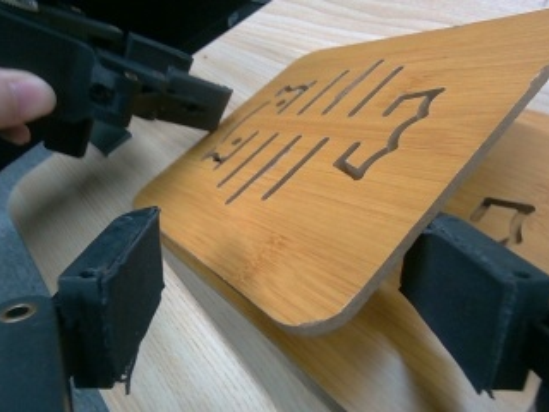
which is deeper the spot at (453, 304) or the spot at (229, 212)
the spot at (229, 212)

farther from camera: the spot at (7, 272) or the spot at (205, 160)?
the spot at (7, 272)

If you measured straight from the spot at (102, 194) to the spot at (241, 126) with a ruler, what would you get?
3.4 in

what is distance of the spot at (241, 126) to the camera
7.5 in

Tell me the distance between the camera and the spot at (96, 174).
8.3 in

